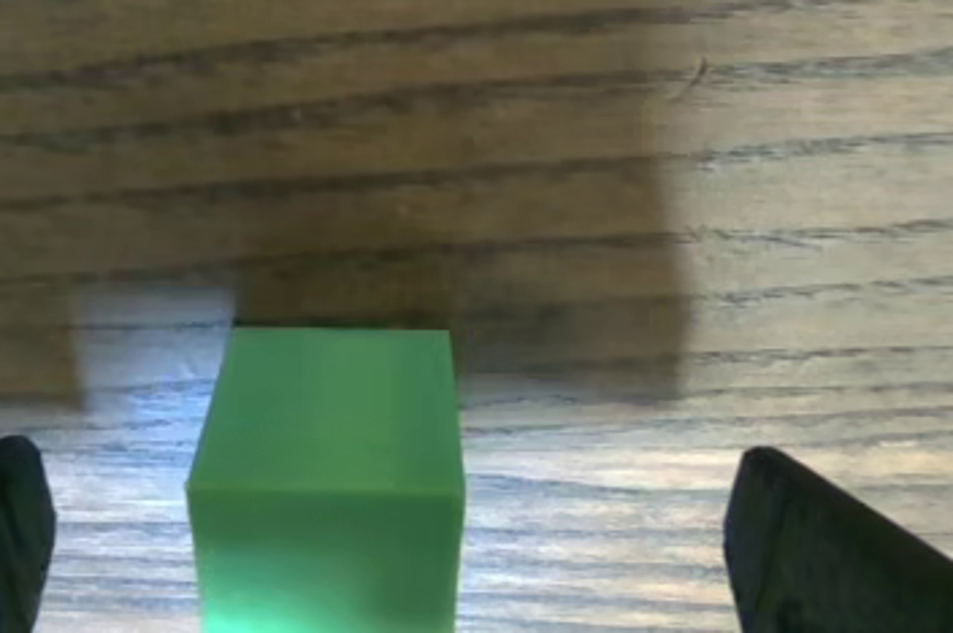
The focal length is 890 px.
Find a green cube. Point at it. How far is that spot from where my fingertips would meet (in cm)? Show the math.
Where the fingertips would meet: pixel (392, 483), depth ≈ 9.8 cm
Green cube: pixel (328, 496), depth ≈ 8.2 cm
Ahead = object depth - fingertip depth = 8.2 - 9.8 = -1.6 cm
Right of the fingertips ≈ -0.6 cm
Down from the fingertips ≈ -0.3 cm
Distance = √(ahead² + right² + down²) = √((-1.6)² + (-0.6)² + (-0.3)²) = 1.7 cm
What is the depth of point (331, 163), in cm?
9.8
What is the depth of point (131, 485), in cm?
11.8
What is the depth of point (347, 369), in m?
0.098
